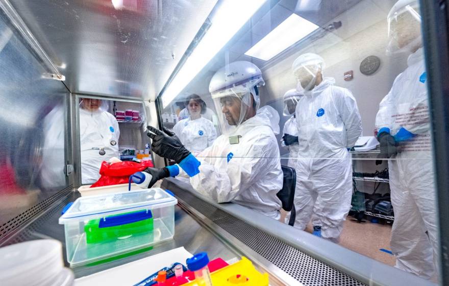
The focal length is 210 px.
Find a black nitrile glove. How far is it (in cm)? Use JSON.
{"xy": [167, 144], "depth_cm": 87.3}
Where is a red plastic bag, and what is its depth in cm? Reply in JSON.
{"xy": [119, 172], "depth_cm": 90.1}
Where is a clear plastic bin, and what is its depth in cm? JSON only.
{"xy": [116, 223], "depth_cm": 52.6}
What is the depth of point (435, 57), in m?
0.276
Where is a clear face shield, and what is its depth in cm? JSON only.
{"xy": [235, 106], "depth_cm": 92.8}
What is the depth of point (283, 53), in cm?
74.8
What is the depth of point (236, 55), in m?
0.871
